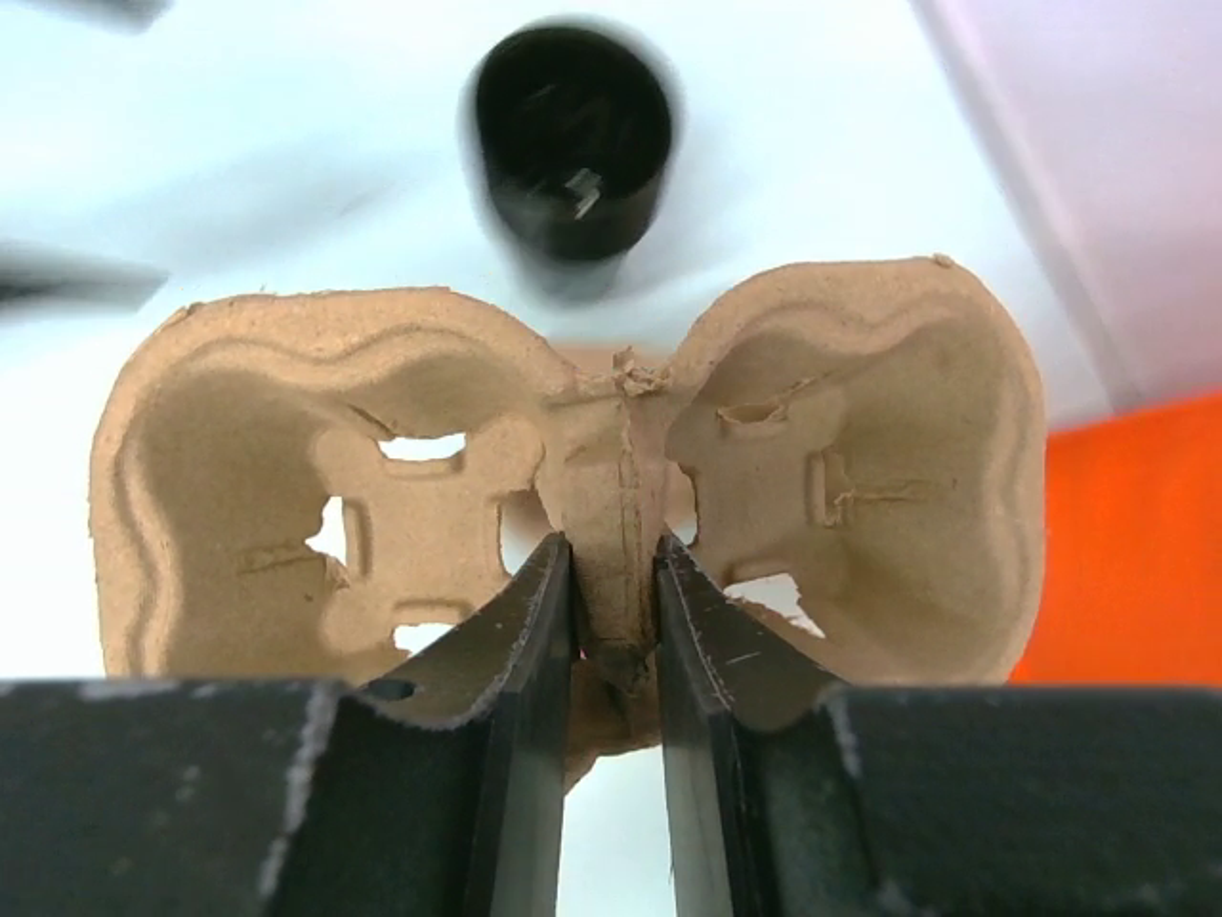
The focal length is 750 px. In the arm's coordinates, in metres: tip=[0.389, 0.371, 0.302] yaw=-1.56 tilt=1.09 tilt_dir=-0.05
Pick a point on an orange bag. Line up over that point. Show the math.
Orange bag: pixel (1127, 535)
Where the gripper would land: (613, 547)
Error right in the image ~ 0.233 m
Error up in the image ~ 0.017 m
Image right, in the arm's axes = (cos(yaw), sin(yaw)) = (cos(-1.56), sin(-1.56)) = (0.011, -1.000)
Image up, in the arm's axes = (-sin(yaw), cos(yaw)) = (1.000, 0.011)
Move = error right * image right + error up * image up = 0.233 * (0.011, -1.000) + 0.017 * (1.000, 0.011) = (0.020, -0.233) m
New position = tip + move = (0.389, 0.371) + (0.020, -0.233) = (0.409, 0.138) m
Distance to move = sqrt(0.020**2 + (-0.233)**2) = 0.234 m
Lined up before moving (within 0.02 m)? 0.234 >= 0.02, so no
